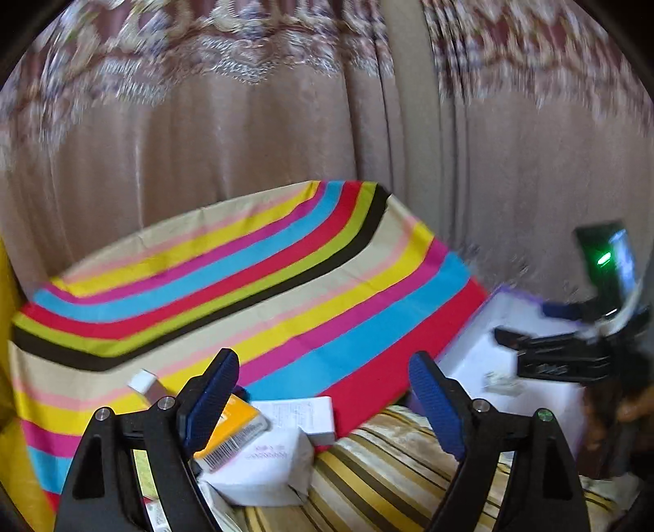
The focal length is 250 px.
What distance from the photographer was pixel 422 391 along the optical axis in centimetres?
9.0

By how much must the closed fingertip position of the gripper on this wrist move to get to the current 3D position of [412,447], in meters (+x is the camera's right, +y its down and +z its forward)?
(0.075, 0.102, 0.036)

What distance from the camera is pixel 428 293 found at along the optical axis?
0.421 m

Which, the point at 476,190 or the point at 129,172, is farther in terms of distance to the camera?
the point at 476,190

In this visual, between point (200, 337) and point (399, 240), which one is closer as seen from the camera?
point (200, 337)

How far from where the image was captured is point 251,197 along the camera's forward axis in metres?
0.671

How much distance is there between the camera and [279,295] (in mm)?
477

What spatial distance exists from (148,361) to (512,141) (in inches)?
48.44

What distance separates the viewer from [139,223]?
1.682ft

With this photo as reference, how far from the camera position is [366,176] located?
28.47 inches

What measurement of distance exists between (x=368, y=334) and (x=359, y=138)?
0.592m

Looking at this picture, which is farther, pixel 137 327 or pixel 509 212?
pixel 509 212

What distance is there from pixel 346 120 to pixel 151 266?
0.651m

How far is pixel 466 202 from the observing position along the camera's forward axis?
35.14 inches

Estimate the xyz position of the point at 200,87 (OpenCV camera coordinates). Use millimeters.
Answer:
(-305, -489, 435)

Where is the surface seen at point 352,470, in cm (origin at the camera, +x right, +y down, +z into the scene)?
(2.4, 14.9, 15.9)

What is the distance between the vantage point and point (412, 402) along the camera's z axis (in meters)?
0.255

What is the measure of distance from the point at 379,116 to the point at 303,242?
0.434 metres

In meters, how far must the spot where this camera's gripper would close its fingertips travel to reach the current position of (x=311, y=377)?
0.191

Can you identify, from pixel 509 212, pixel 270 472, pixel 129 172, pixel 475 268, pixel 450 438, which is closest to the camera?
pixel 450 438

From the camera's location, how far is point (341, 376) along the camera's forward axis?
0.297m

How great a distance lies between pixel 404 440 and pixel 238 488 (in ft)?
0.463

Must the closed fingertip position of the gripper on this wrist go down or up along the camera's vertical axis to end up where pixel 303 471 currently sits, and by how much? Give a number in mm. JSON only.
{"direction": "down", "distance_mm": 114}

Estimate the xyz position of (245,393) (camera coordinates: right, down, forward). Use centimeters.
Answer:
(-9.5, 13.8, 28.0)

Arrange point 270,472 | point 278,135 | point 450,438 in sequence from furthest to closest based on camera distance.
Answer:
1. point 278,135
2. point 270,472
3. point 450,438

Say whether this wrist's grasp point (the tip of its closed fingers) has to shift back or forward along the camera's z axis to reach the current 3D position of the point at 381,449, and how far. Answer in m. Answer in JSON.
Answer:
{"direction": "forward", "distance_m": 0.043}

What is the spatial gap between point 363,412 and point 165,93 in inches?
29.13
